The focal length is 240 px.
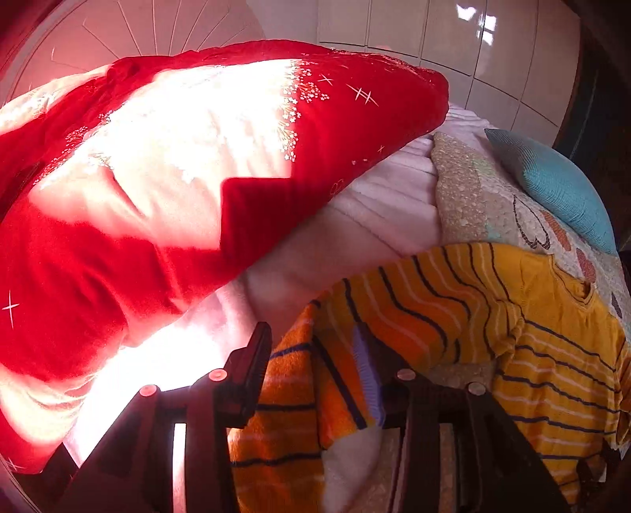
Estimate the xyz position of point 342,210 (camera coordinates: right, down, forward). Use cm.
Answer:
(3.9, -7.0, 30.5)

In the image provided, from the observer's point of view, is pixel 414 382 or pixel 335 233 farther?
pixel 335 233

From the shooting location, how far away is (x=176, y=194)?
142mm

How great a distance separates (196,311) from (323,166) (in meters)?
0.184

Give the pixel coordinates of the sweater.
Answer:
[552, 355]

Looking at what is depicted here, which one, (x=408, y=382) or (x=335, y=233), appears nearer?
(x=408, y=382)

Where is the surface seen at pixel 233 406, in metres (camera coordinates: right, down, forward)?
(-0.026, 0.047, 0.068)

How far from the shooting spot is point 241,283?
0.741ft

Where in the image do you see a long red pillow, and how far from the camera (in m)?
[197, 178], 0.151 m

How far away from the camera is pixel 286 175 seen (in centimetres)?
19.1

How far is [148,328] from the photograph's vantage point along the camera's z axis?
0.143 metres

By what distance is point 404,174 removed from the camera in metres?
0.392

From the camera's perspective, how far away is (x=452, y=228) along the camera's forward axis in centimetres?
29.0

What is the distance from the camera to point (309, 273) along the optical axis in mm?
248

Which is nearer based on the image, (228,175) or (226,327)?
(228,175)

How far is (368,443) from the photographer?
5.89 inches

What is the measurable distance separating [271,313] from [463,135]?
0.838m

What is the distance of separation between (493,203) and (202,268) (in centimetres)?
45.6

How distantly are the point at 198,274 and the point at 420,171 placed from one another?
404 millimetres
